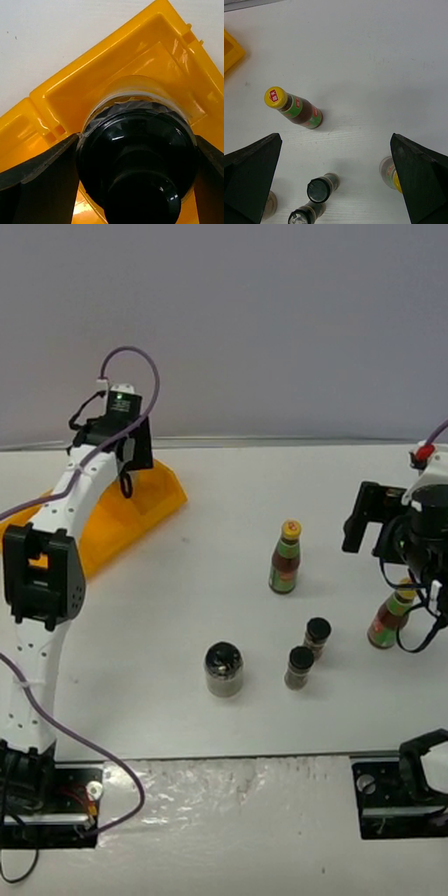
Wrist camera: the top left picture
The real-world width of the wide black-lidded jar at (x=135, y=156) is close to 2.1 in.
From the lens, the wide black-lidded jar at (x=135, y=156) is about 3.8 in away.
